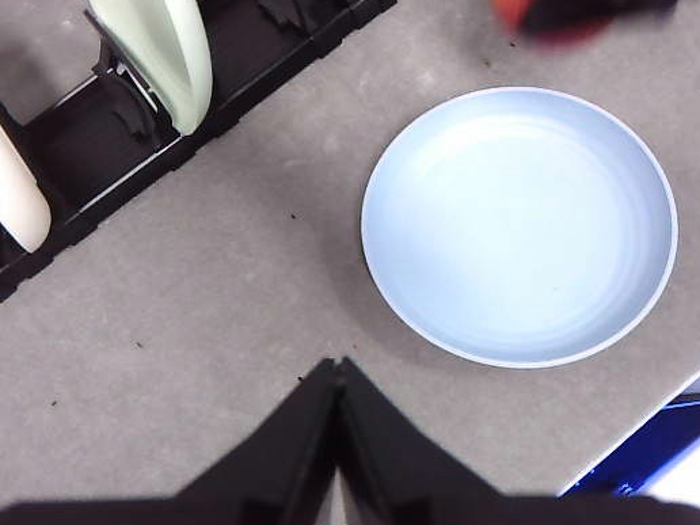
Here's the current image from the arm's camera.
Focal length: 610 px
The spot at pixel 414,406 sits 15.9 inches from the camera.
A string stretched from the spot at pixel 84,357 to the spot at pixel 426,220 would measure 10.6 inches.
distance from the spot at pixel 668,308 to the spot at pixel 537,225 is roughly 3.8 inches
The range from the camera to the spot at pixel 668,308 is 15.8 inches.
